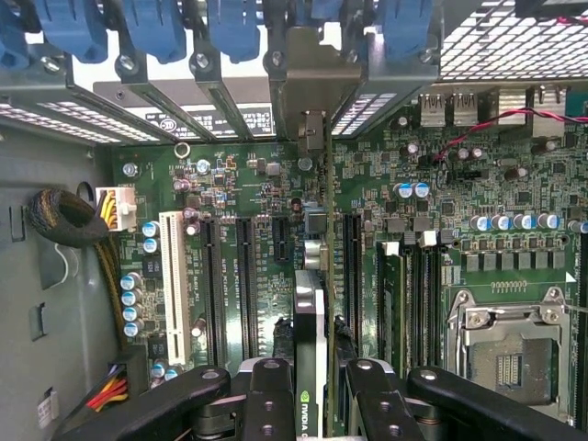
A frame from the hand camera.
1. Along the viewing direction, how far away is the spot at pixel <435, 219>? Round it.
8 inches
2. Distance of the spot at pixel <547, 253> from the lens? Round it.
8 inches
3. Work out how far the motherboard at <440, 210> is from the camera's viewpoint. Round it.
8 inches
